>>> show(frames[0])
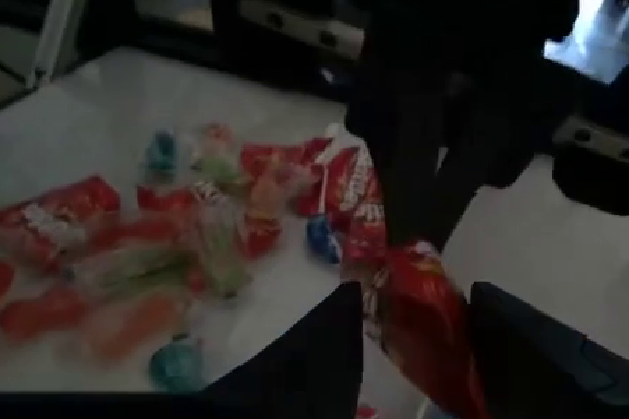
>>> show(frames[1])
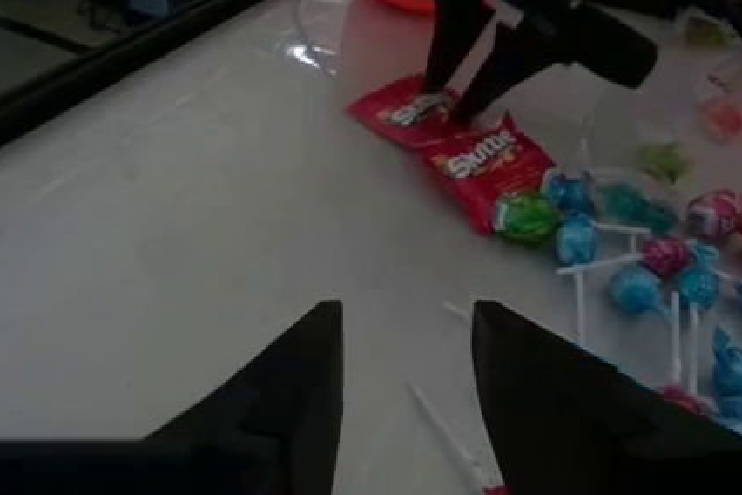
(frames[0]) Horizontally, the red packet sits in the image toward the right.
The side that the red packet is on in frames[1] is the right.
